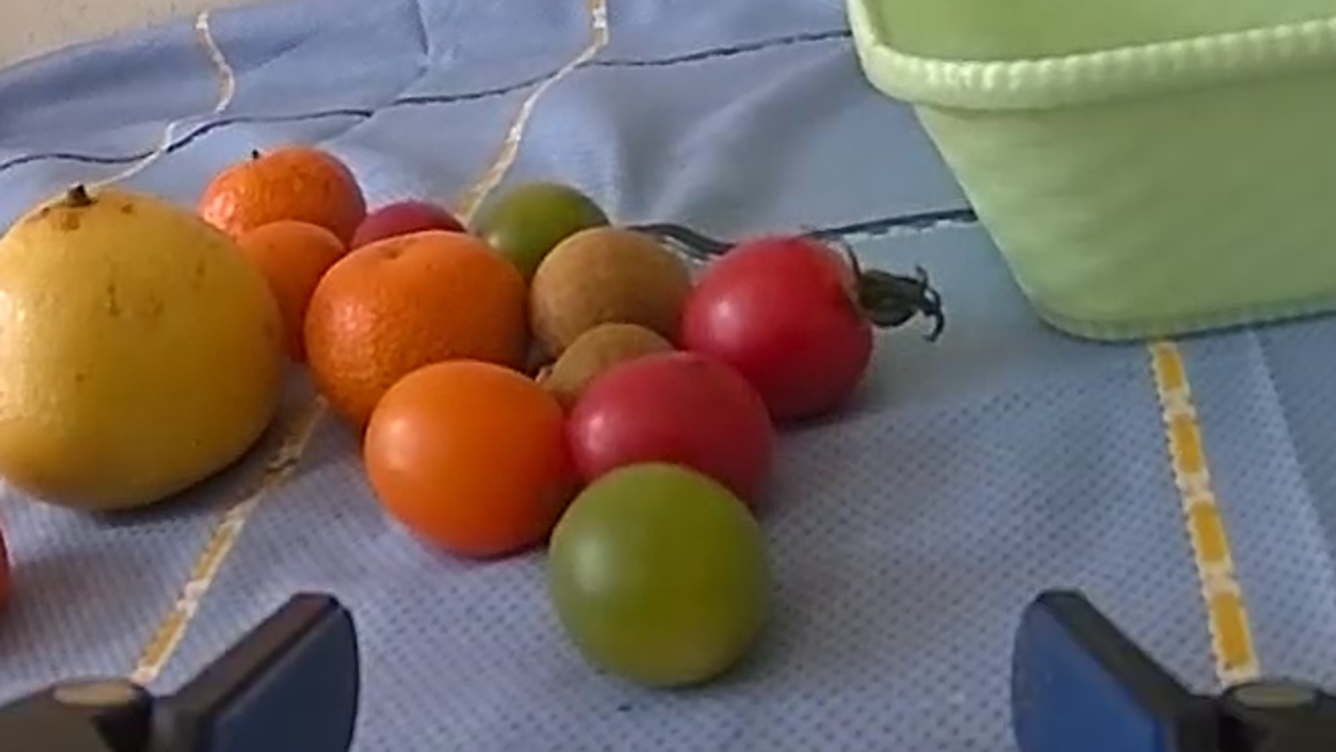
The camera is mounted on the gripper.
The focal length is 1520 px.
Could the robot's hand more easily wrap fully around the large yellow fruit at (120, 341) than around the green tomato at (661, 560)?
A) yes
B) no
Answer:
B
If I want a cropped picture showing the green tomato at (661, 560) without the large yellow fruit at (120, 341), should I cut from the left or right side?
A) right
B) left
Answer:
B
Lit by the same flash from equal distance, which of the large yellow fruit at (120, 341) or the green tomato at (661, 560) would block less of the light?
A) the large yellow fruit
B) the green tomato
Answer:
B
If the arm picks up objects in order from the right of the image to the left, which does it grab first, the large yellow fruit at (120, 341) or the green tomato at (661, 560)?
A) the green tomato
B) the large yellow fruit
Answer:
A
If a horizontal line sweeps up the photo from its bottom edge, which would it touch first, the green tomato at (661, 560) or the large yellow fruit at (120, 341)?
A) the green tomato
B) the large yellow fruit
Answer:
A
Which is nearer to bumping into the bottom border of the picture: the large yellow fruit at (120, 341) or the green tomato at (661, 560)?
A) the large yellow fruit
B) the green tomato
Answer:
B
